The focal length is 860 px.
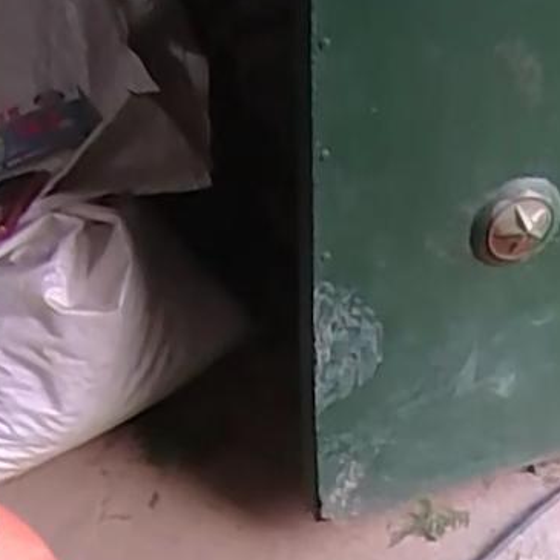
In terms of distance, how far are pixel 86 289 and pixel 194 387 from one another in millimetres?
248

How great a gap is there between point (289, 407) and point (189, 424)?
127 millimetres

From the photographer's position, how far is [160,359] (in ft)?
3.278

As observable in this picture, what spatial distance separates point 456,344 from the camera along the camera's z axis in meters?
0.827

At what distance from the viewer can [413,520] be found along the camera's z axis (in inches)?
37.28

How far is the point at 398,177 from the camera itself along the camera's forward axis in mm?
696

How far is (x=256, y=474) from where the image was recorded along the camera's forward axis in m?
1.009

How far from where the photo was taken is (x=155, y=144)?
96.9 centimetres

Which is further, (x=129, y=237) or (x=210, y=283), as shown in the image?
(x=210, y=283)

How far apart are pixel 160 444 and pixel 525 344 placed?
17.96 inches

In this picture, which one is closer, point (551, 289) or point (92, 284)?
point (551, 289)

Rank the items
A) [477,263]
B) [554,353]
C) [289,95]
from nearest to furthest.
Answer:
[477,263]
[554,353]
[289,95]

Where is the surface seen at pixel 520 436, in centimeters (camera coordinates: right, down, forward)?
(24.8, 16.1, 90.4)

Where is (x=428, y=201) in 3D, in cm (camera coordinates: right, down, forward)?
(12.3, -6.5, 71.6)

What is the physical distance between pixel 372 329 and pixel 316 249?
0.110 meters

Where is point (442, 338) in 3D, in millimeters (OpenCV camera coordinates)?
(152, 55, 816)

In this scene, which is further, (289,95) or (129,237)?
(289,95)

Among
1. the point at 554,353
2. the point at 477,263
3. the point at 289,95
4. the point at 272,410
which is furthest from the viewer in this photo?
the point at 289,95

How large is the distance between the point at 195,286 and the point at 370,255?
1.495 feet

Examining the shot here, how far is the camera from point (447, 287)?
2.559ft

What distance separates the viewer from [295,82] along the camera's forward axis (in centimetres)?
115.6

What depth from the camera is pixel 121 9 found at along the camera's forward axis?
0.981 metres

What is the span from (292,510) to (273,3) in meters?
0.616
